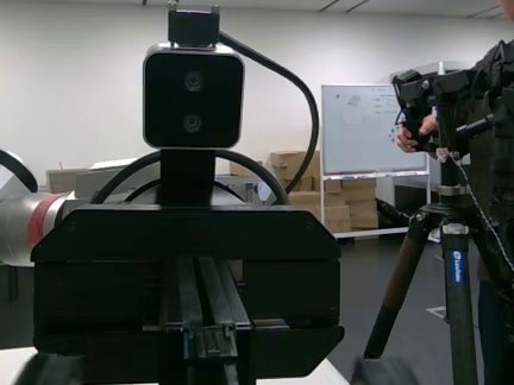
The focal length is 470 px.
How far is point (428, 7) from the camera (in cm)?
627.8
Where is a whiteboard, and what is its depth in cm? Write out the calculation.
Position in the image: (353, 127)
Edges: (371, 86), (374, 172)
Apparent size = √((374 - 371)² + (172 - 86)²) = 86 px
Real size ≈ 92.4 cm
Depth = focal length · real size / apparent size = 470 · 92.4 / 86 = 505.0 cm
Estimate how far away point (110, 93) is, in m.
5.385
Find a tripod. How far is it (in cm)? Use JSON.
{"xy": [455, 220], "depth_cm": 91.5}
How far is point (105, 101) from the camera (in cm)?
535.2
